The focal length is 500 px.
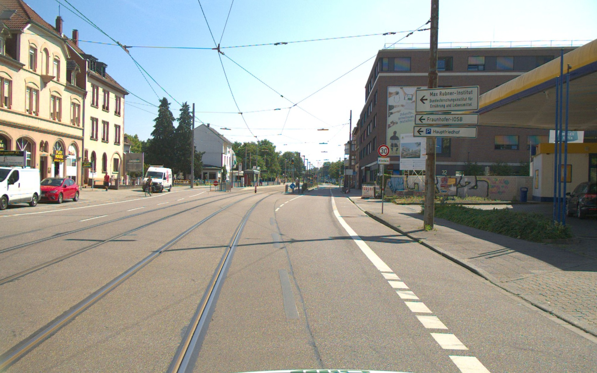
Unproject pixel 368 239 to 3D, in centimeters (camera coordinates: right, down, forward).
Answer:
(180, 148, 1377)

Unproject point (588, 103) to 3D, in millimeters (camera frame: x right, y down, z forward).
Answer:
(12552, -3370, 22087)

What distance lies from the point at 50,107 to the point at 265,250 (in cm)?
3978

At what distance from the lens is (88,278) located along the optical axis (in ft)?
24.7

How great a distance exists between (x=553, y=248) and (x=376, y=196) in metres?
35.2

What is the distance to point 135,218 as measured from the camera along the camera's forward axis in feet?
61.6

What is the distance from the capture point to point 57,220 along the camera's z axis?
17.3 m

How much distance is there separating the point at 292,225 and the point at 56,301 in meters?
11.7

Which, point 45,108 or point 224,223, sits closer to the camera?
point 224,223

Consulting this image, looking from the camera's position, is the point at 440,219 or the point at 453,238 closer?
the point at 453,238

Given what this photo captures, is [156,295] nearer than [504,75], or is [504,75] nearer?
[156,295]

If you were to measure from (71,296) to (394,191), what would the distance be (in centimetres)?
4149

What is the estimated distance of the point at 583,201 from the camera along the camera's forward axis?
777 inches

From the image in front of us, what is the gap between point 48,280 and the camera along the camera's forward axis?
7.23 m

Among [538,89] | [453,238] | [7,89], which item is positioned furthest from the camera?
[7,89]

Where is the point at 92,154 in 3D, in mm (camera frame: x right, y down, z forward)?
(-22420, -2918, 53321)

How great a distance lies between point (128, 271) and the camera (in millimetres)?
8104

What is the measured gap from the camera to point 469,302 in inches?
266

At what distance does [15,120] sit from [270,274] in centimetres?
3756

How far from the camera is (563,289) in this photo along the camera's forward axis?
7690 millimetres

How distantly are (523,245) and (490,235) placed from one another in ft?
7.34

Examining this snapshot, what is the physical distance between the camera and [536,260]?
1029 cm

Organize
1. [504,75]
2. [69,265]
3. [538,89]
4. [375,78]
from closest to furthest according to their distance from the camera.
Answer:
[69,265] → [538,89] → [504,75] → [375,78]
